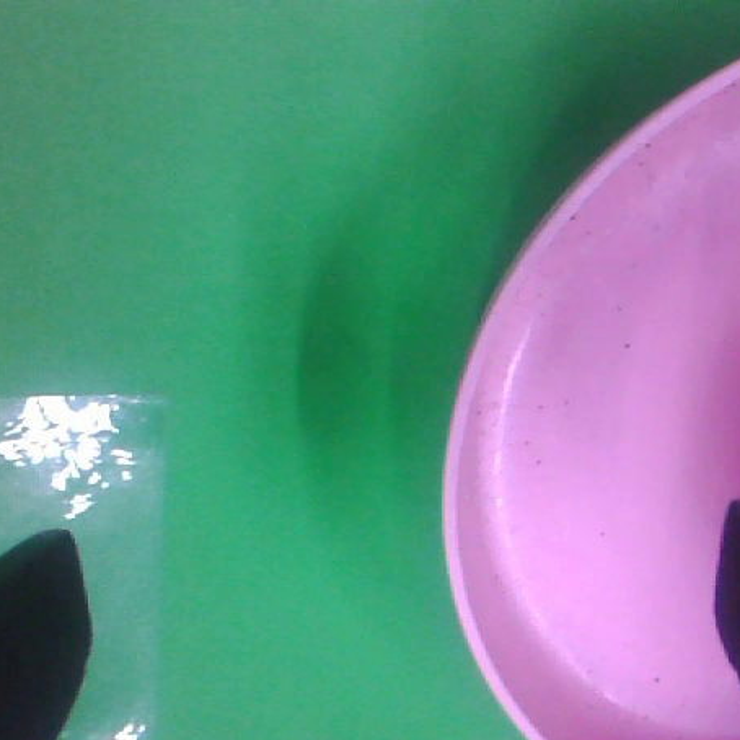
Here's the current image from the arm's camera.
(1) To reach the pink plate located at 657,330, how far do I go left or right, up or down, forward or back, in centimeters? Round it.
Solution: 7 cm right, then 1 cm up, then 8 cm forward
